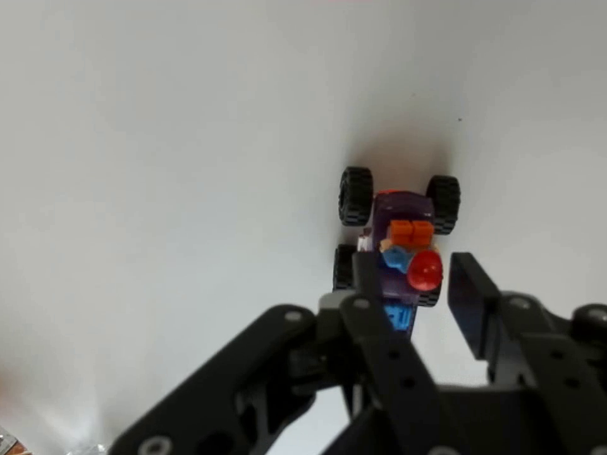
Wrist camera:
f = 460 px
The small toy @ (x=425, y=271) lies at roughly 17 centimeters from the camera.
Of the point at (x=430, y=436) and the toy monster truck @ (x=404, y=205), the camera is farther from the toy monster truck @ (x=404, y=205).
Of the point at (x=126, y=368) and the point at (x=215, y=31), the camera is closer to the point at (x=215, y=31).
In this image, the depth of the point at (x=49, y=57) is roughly 21 centimeters.
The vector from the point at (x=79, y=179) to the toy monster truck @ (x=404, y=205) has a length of 16 centimeters.
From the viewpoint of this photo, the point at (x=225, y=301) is 26 centimeters away.
